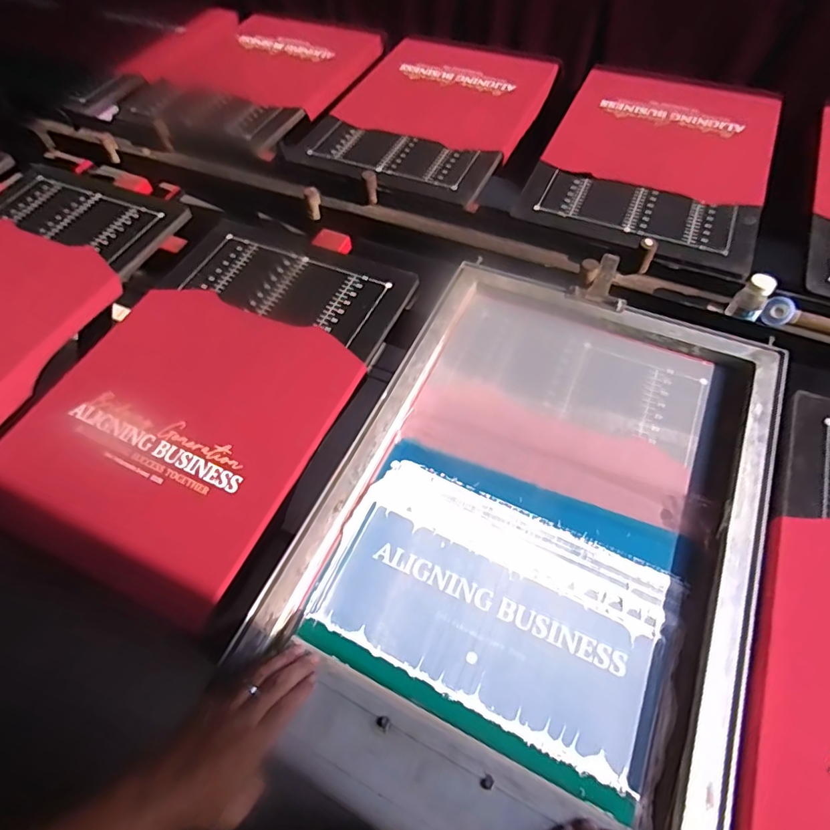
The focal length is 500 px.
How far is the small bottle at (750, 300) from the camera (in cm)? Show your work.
Endpoints: (767, 274), (737, 319)
Physical size ≈ 7.7 cm
Size in pixels = sqrt((767 - 737)^2 + (319 - 274)^2) = 54 px
Depth = focal length * physical size / size in pixels = 500 * 7.7 / 54 = 71.3 cm
